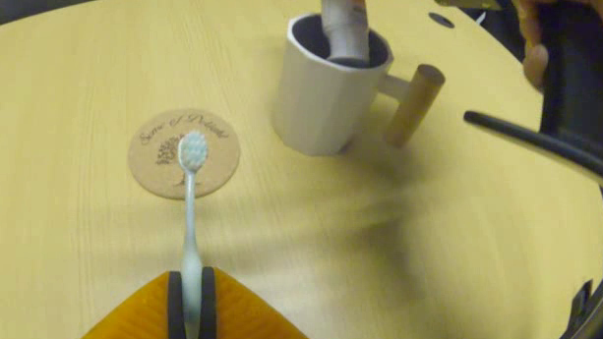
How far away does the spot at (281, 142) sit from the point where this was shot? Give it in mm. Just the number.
265
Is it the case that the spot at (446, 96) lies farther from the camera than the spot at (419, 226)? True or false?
True.
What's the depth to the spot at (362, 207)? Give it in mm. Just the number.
248
